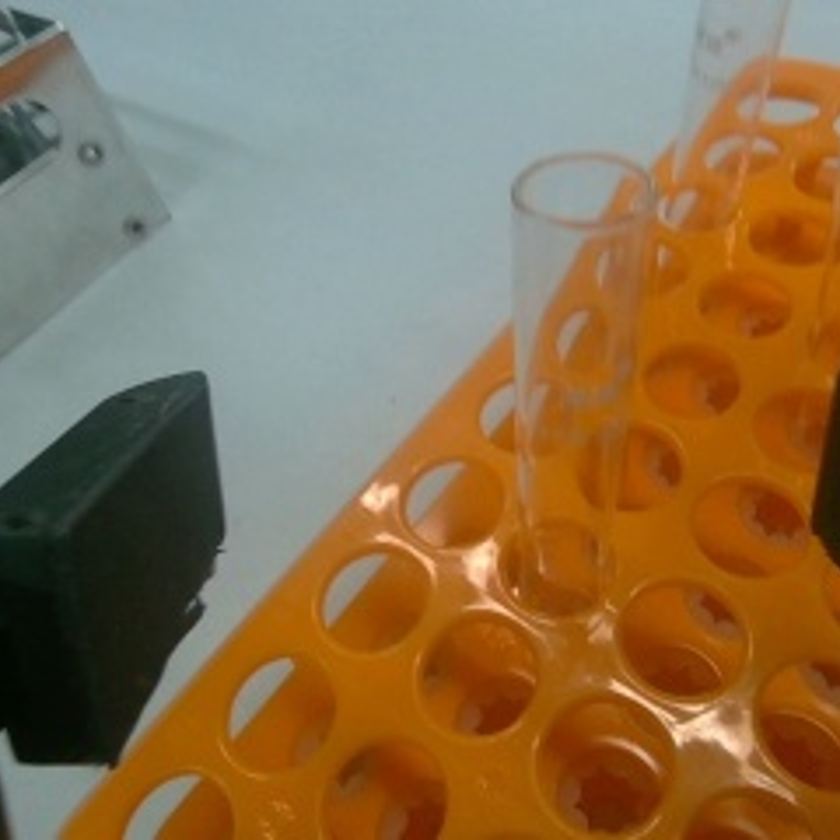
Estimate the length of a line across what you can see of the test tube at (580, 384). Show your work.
Real size ≈ 1.4 cm
Endpoints: (516, 383), (628, 385)
Apparent size = √((628 - 516)² + (385 - 383)²) = 112 px
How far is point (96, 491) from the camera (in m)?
0.070
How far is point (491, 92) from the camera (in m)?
0.300
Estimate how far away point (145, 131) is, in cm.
32.4
